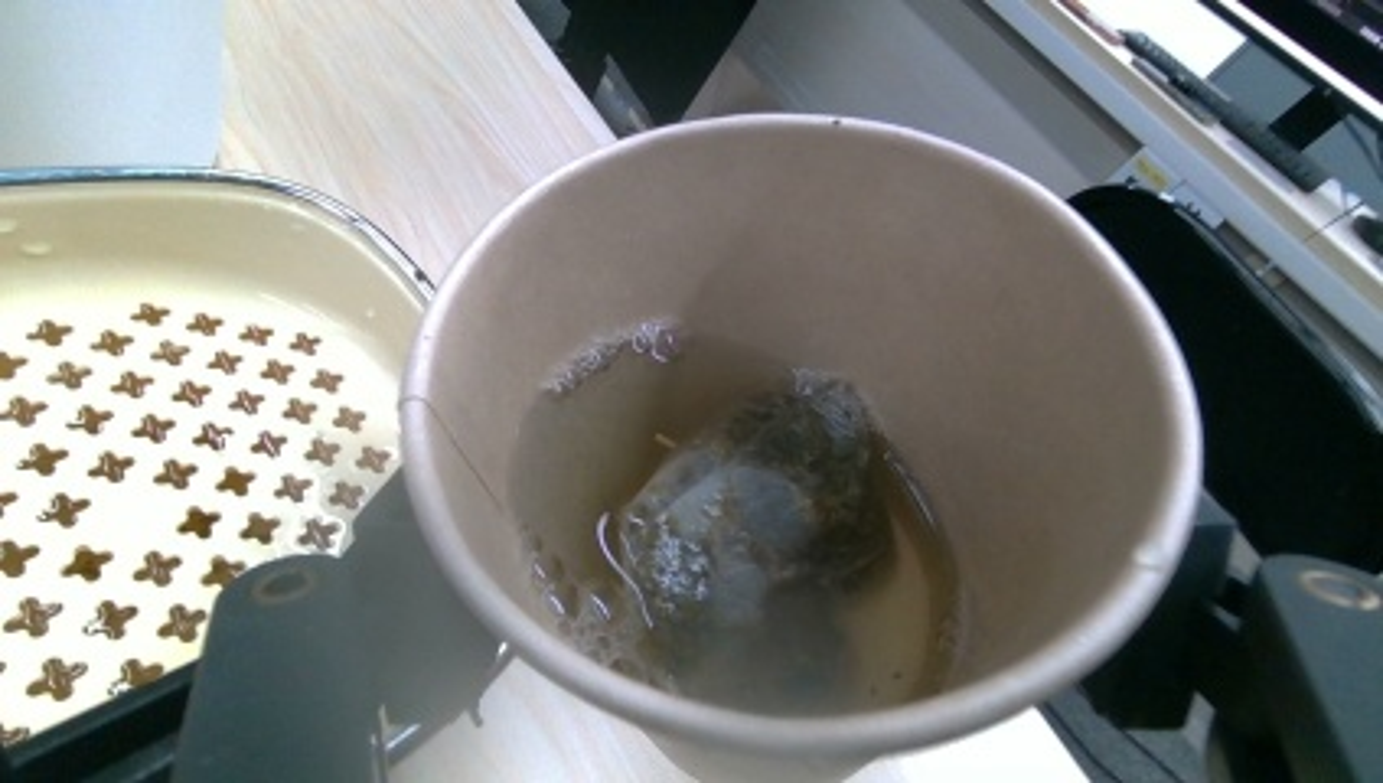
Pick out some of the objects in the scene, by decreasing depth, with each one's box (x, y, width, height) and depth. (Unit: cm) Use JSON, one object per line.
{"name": "black chair", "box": [1070, 186, 313, 388], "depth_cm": 64.9}
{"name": "white container", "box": [0, 0, 225, 166], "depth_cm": 20.7}
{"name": "cream perforated tray", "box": [0, 173, 427, 571], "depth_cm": 16.6}

